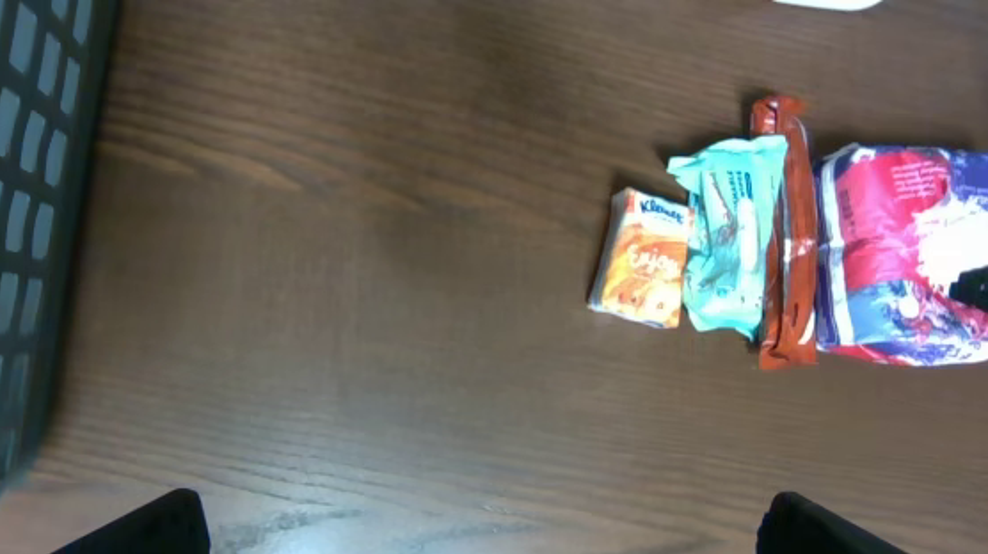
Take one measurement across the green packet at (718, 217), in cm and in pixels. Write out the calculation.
Actual span ≈ 11.4 cm
Edge pixels: (702, 329), (730, 141)
Span in pixels = sqrt((730 - 702)^2 + (329 - 141)^2) = 190 px
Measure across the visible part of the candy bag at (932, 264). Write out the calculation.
Actual span ≈ 13.0 cm
Edge pixels: (932, 148), (932, 364)
Span in pixels = 364 - 148 = 216 px
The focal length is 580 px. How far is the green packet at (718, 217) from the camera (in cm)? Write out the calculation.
Depth = focal length * actual span / span in pixels = 580 * 11.4 / 190 = 34.8 cm
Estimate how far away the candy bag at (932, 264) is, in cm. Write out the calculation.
Depth = focal length * actual span / span in pixels = 580 * 13.0 / 216 = 34.9 cm
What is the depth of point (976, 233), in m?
0.33
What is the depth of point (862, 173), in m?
0.33
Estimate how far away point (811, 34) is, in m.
0.40
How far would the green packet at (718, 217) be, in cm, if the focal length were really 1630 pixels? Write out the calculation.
Depth = focal length * actual span / span in pixels = 1630 * 11.4 / 190 = 97.8 cm
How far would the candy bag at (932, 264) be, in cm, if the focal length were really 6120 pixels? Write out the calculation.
Depth = focal length * actual span / span in pixels = 6120 * 13.0 / 216 = 368.3 cm
